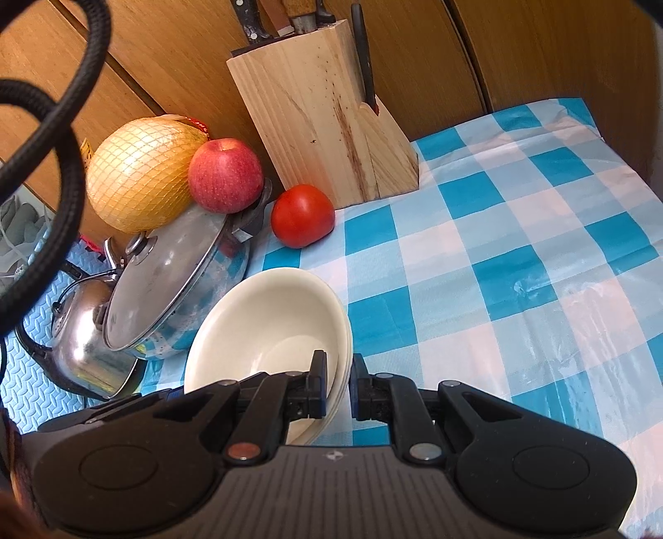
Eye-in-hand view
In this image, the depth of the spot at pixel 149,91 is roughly 29.0 centimeters.
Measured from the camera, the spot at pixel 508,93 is 29.8 centimeters away.
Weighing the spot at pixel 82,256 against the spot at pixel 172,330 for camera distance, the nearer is the spot at pixel 172,330.
